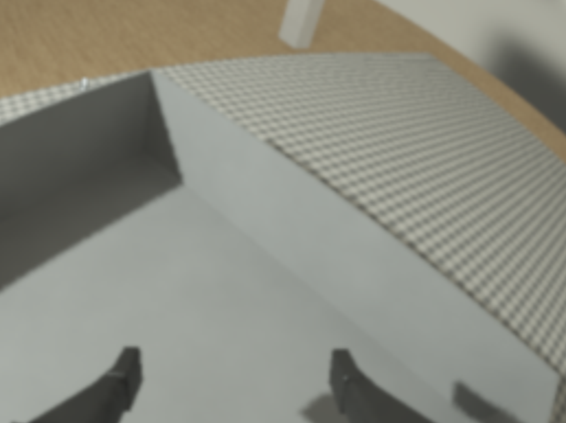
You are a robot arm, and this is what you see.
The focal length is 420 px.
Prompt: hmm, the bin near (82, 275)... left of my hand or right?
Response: Left.

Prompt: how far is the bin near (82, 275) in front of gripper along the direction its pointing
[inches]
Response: 3.7 in.

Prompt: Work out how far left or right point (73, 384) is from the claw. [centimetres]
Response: Left by 8.0 cm.

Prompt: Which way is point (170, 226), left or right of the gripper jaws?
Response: Left.

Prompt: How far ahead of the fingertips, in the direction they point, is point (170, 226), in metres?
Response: 0.135 m.

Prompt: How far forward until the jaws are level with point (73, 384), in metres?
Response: 0.043 m.

